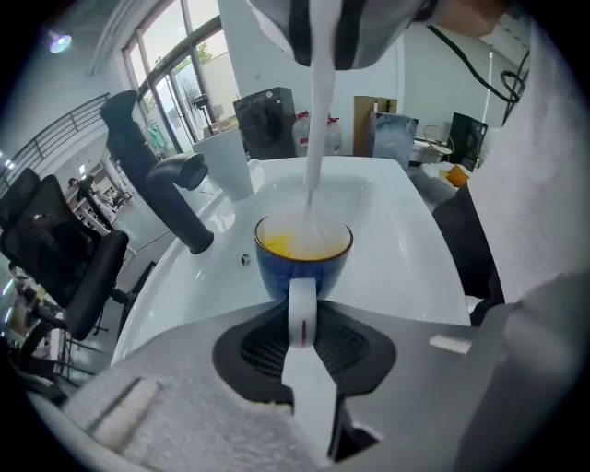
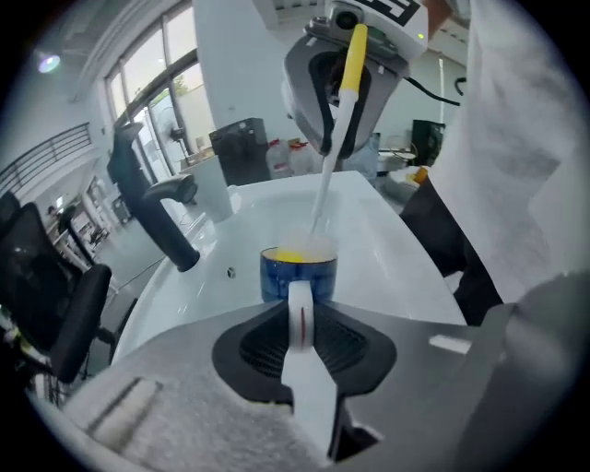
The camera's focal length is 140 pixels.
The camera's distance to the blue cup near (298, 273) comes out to 11.3 centimeters.
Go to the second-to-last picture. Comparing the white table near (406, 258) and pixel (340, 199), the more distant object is pixel (340, 199).
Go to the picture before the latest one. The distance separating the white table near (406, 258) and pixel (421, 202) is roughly 12.1 centimeters.
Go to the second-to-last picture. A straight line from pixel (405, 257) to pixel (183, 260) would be 29.5 centimeters long.
